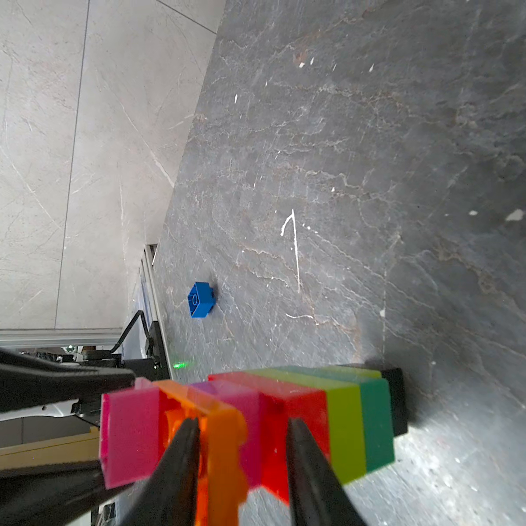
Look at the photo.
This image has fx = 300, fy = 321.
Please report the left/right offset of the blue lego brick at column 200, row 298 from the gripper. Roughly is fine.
Left 6 cm
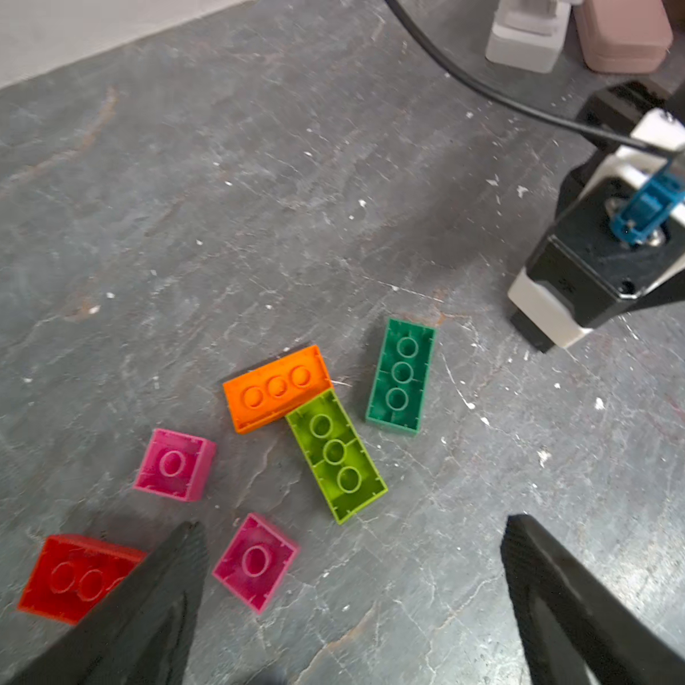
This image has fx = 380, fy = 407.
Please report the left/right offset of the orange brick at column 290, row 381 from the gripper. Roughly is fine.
Left 4 cm
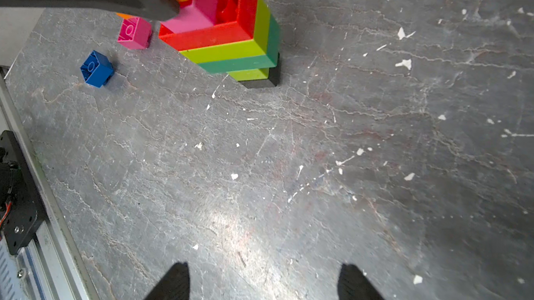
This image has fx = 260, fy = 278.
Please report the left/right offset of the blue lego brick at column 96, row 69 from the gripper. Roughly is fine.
Left 23 cm
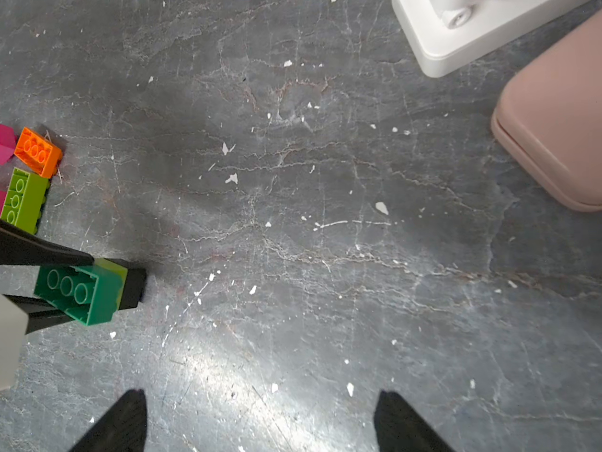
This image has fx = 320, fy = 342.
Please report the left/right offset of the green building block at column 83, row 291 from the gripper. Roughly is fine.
Left 13 cm
